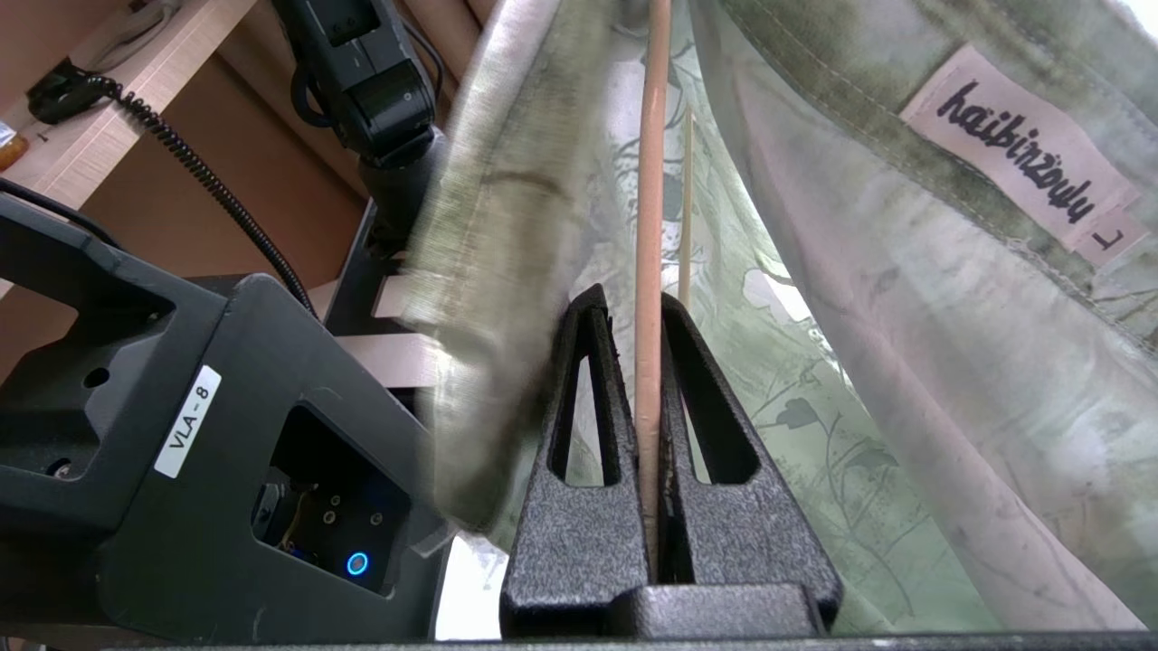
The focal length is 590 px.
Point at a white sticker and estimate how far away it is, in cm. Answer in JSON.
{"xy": [187, 419], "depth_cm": 21.2}
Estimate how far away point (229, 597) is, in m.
0.227
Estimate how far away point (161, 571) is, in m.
0.198
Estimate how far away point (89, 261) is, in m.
0.202
